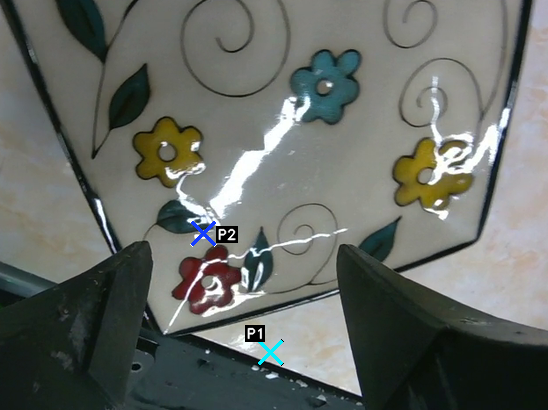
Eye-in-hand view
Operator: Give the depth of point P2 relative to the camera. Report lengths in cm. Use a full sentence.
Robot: The distance between the lens and point P2 is 20.2 centimeters.
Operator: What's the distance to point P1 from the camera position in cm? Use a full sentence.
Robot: Point P1 appears at a camera distance of 28.3 centimeters.
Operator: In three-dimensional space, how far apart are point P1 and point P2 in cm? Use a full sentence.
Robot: The real-world distance between point P1 and point P2 is approximately 13.0 centimeters.
